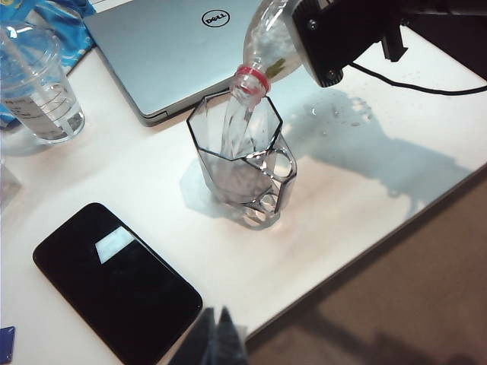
Along the gripper's pointing direction, the silver laptop lies ahead of the fingertips by 42.6 centimeters.
Along the gripper's pointing direction, the black phone lies ahead of the fingertips by 15.7 centimeters.
The distance from the fingertips to the bottle located at [271, 57] is 24.5 centimeters.
The sideways correction needed to align the end effector with the silver laptop is 9.8 centimeters left.
Centering the tool tip on the black phone calls for a sideways translation of 9.9 centimeters left.
